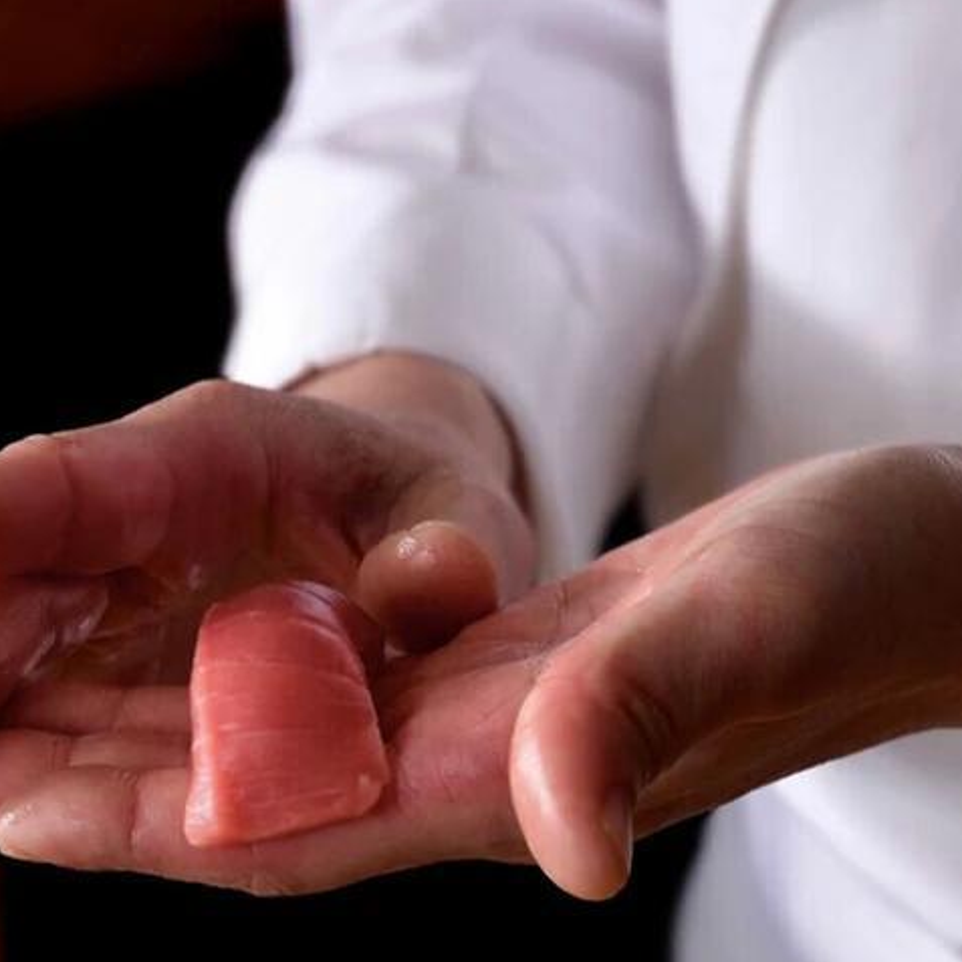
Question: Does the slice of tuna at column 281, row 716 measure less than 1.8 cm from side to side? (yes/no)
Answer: no

